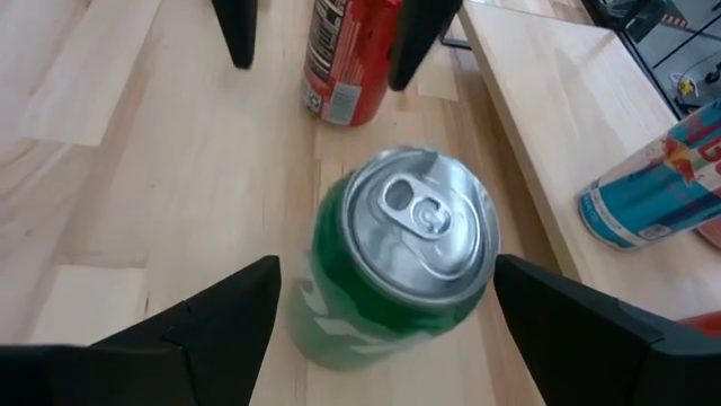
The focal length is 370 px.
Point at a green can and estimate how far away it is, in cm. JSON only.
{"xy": [389, 288], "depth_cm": 10.0}
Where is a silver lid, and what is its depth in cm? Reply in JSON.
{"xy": [419, 210], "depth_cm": 11.0}
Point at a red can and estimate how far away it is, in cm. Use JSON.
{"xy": [352, 35], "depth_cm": 21.5}
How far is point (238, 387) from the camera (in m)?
0.079
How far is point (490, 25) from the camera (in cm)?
33.8
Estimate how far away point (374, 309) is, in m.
0.105
